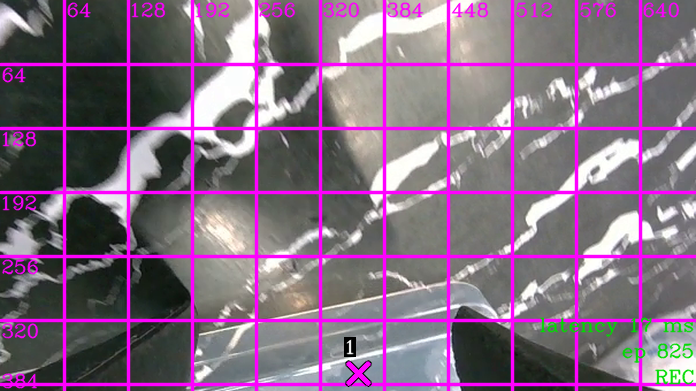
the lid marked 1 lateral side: Right
